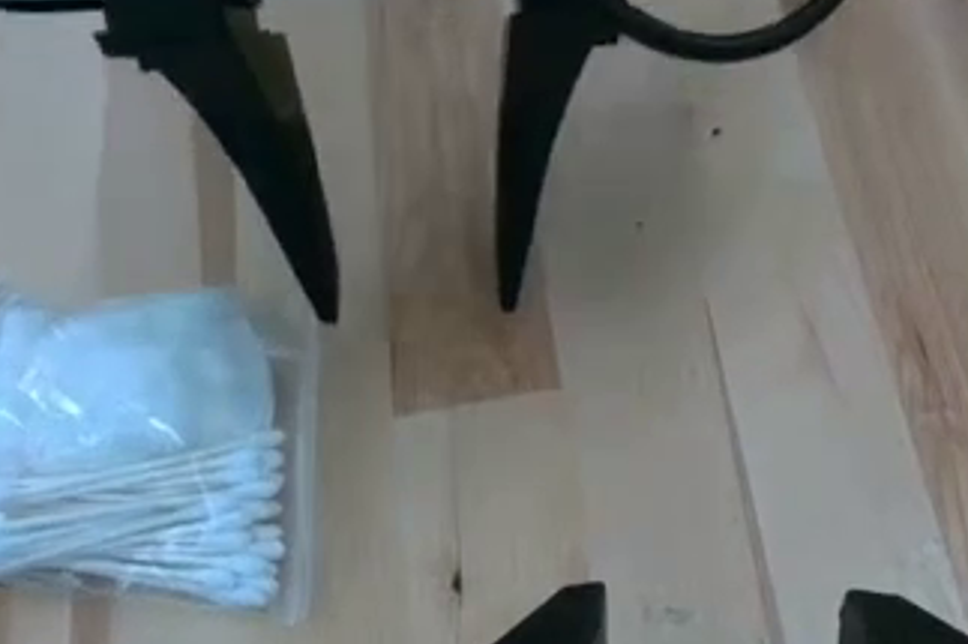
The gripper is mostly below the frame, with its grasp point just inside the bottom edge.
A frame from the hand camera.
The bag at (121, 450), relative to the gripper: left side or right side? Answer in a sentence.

Relative to the gripper, the bag at (121, 450) is on the left.

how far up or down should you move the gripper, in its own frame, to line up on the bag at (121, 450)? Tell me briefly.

It's 3 cm down in the gripper's frame.

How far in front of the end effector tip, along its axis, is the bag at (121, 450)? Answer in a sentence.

The forward distance from the fingertips along the gripper's pointing direction to the bag at (121, 450) is 13 cm.

